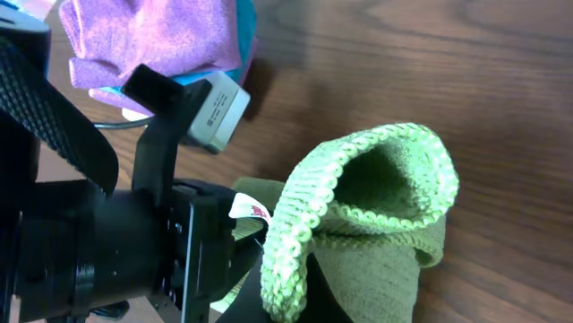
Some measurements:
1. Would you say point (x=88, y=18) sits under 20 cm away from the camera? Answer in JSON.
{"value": false}
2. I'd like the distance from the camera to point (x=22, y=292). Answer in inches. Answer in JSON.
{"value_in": 4.2}
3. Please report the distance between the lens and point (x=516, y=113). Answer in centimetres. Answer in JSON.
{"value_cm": 21.1}
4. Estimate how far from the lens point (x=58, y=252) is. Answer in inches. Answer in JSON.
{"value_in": 4.4}
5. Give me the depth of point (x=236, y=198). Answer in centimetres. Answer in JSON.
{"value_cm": 14.8}
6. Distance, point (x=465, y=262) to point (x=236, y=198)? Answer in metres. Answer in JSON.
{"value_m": 0.158}
